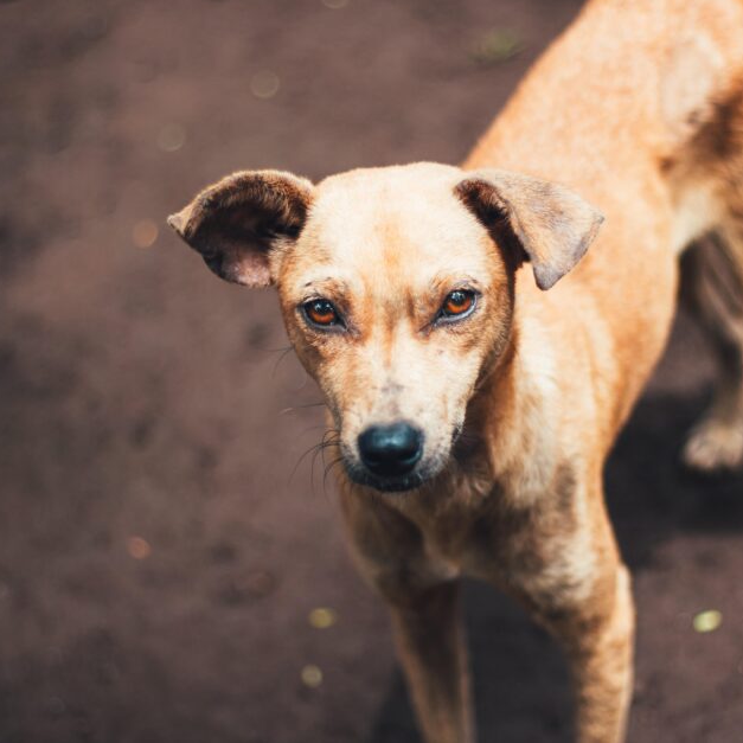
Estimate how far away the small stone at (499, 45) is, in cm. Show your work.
Endpoints: (470, 51), (522, 42)
Real span ≈ 36.1 cm
Apparent span = √((522 - 470)² + (51 - 42)²) = 53 px
Focal length ≈ 1090 px
Distance from the camera = focal length × real span / apparent span = 1090 × 36.1 / 53 = 742.4 cm
